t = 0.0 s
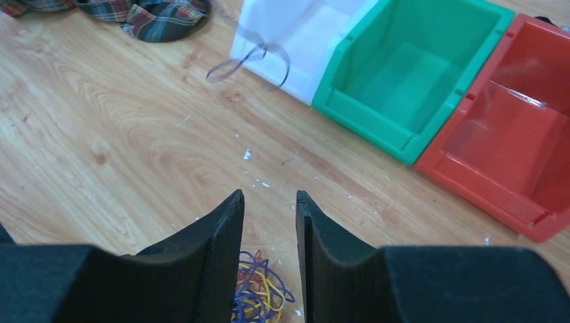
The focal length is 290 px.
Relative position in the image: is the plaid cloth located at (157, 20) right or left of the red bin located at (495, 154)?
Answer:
Left.
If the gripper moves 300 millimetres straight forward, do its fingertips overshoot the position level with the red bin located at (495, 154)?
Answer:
Yes.
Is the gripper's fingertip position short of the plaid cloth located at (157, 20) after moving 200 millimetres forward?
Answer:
Yes.
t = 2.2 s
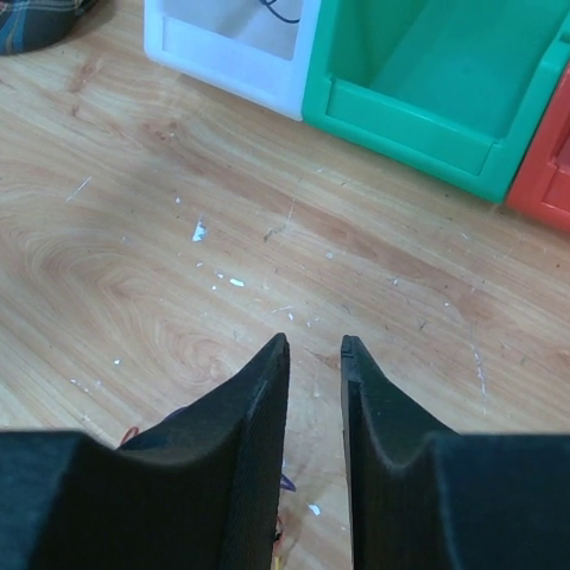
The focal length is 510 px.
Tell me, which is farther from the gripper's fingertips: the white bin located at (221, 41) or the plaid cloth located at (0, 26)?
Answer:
The plaid cloth.
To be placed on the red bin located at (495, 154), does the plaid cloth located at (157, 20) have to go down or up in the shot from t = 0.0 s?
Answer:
Down.
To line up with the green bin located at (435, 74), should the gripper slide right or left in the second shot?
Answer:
Right.
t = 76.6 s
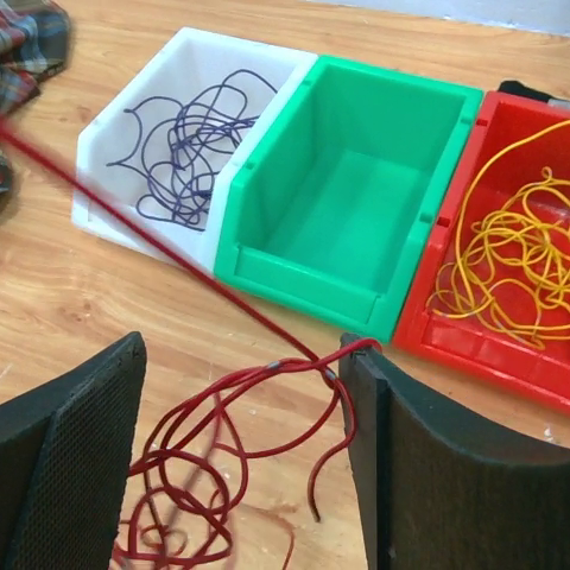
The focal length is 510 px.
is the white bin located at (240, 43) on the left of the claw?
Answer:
Yes.
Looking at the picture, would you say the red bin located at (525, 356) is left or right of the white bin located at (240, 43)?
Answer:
Right.
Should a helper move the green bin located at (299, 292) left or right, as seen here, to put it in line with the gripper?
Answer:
Left.
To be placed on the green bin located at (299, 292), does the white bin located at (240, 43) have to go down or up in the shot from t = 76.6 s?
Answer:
Down.
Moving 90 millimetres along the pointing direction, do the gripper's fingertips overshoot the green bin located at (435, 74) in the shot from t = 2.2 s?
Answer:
No.
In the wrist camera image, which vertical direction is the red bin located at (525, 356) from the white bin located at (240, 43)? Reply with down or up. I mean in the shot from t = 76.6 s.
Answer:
Down.
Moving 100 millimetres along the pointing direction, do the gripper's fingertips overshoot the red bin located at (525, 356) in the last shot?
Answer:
Yes.
